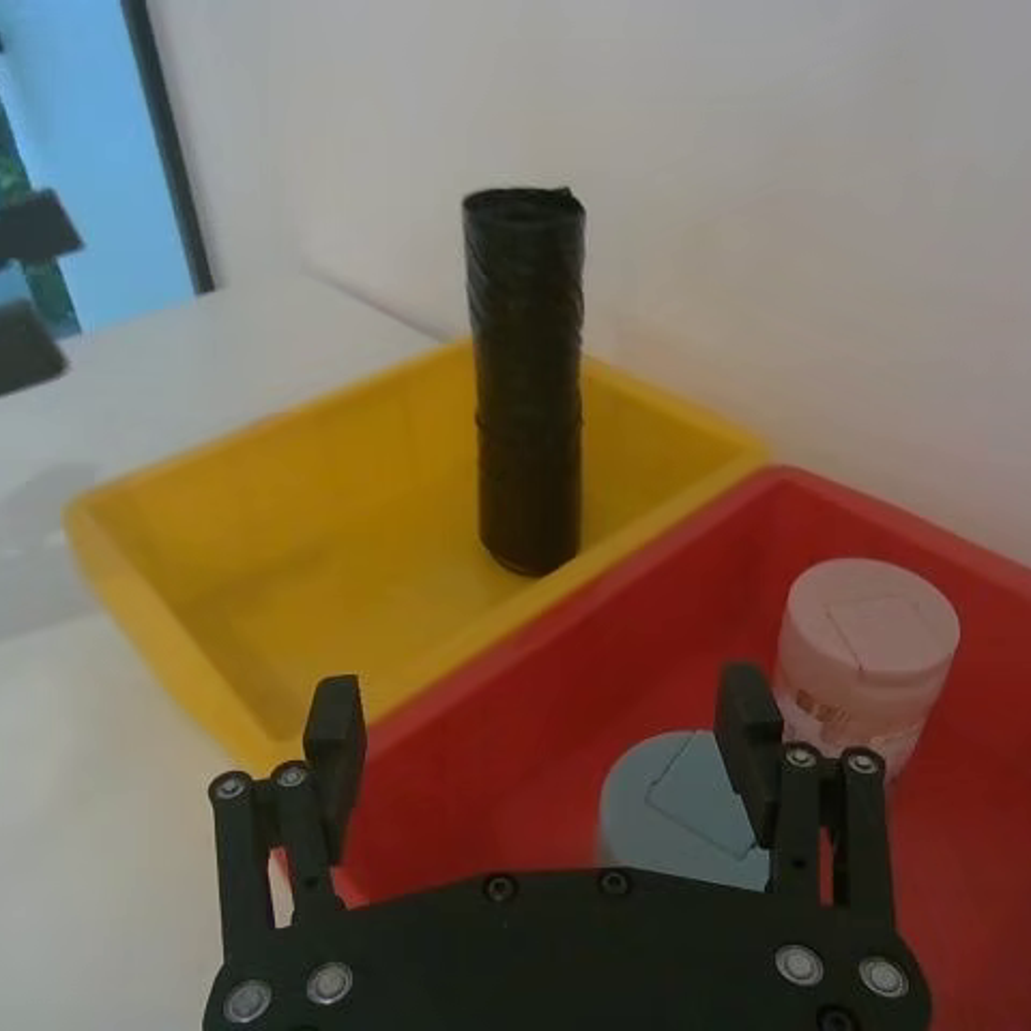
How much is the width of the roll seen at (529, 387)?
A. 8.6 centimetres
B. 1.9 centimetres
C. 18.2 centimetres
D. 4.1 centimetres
D.
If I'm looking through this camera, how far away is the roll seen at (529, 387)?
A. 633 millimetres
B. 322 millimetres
B.
